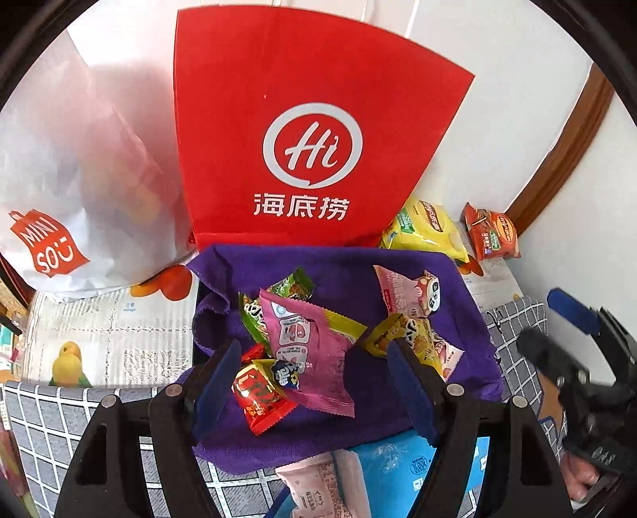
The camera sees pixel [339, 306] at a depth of 27.7 centimetres.
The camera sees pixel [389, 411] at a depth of 21.0 centimetres.
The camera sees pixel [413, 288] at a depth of 25.4 centimetres.
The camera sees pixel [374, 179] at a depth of 21.8 centimetres.
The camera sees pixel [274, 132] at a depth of 16.7 centimetres.
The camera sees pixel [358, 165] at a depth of 20.3 centimetres.
